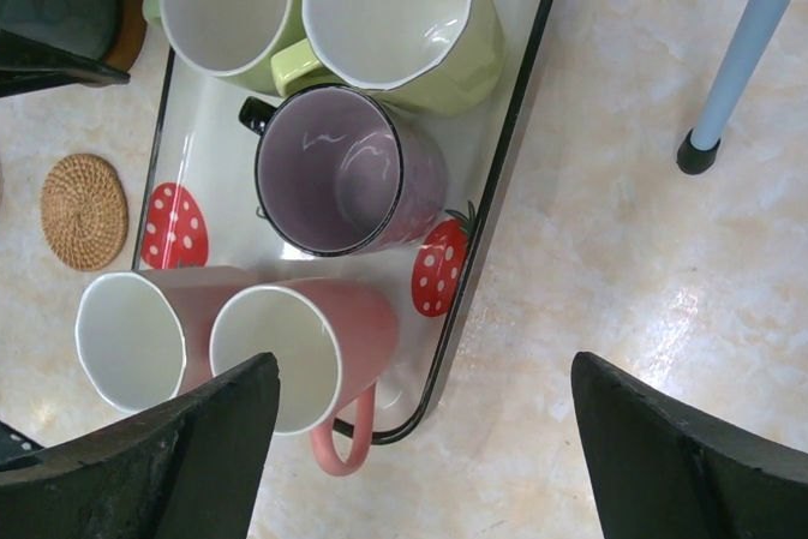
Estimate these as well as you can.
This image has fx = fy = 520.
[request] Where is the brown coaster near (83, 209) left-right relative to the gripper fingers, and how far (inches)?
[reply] It comes to 11.8in to the left.
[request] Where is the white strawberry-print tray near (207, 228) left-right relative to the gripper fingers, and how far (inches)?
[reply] It comes to 6.9in to the left.
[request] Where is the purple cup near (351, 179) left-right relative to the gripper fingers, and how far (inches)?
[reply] It comes to 2.2in to the left.
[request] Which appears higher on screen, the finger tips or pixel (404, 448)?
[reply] In the image, the finger tips appear higher than pixel (404, 448).
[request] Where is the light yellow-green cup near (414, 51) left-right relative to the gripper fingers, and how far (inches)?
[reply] It comes to 0.4in to the left.
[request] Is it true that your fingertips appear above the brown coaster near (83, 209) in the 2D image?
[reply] No.
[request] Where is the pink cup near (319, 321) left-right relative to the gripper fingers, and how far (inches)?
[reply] It comes to 2.4in to the left.
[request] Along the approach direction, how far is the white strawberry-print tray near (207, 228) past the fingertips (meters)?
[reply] 0.217m from the fingertips.
